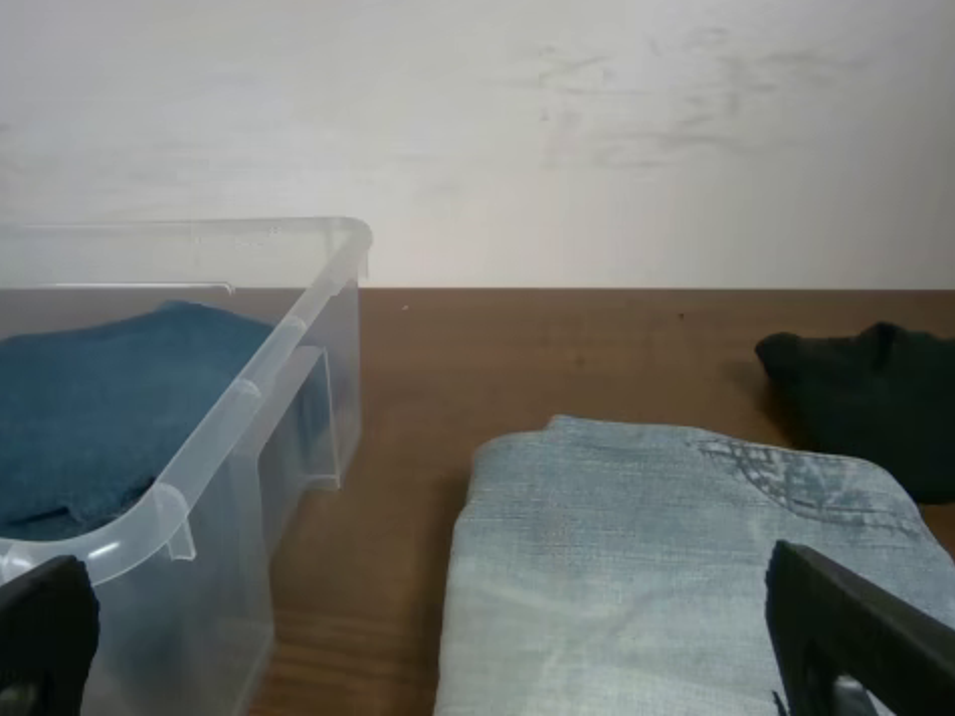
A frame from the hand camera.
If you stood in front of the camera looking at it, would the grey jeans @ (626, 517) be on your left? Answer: yes
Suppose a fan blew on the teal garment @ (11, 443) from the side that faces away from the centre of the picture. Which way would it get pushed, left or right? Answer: right
